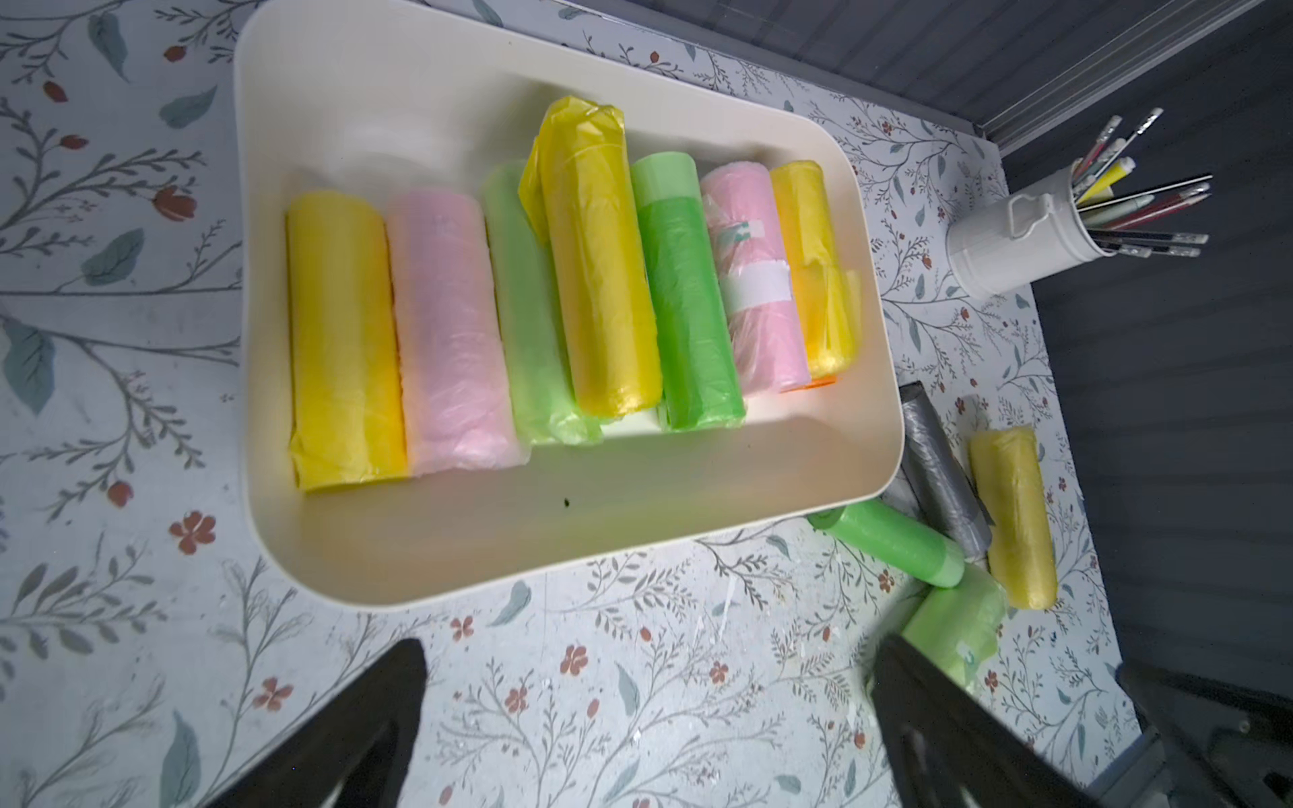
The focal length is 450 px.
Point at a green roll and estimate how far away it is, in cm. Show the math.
Location: (702, 402)
Edge pixels: (649, 156), (705, 428)
Size in the image = sqrt((705 - 649)^2 + (428 - 156)^2) = 278 px
Real size ≈ 14.3 cm
Distance = focal length * real size / size in the image = 450 * 14.3 / 278 = 23.1 cm
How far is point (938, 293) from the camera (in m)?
0.49
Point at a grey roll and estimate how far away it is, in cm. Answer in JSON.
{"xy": [953, 509], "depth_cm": 39.0}
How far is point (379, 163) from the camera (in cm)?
26.2
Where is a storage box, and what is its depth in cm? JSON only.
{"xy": [388, 96], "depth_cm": 24.9}
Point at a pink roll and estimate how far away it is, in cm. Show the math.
Location: (460, 430)
Edge pixels: (439, 189), (469, 469)
Size in the image = sqrt((469 - 439)^2 + (469 - 189)^2) = 282 px
Real size ≈ 13.4 cm
Distance = focal length * real size / size in the image = 450 * 13.4 / 282 = 21.4 cm
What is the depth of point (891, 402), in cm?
31.8
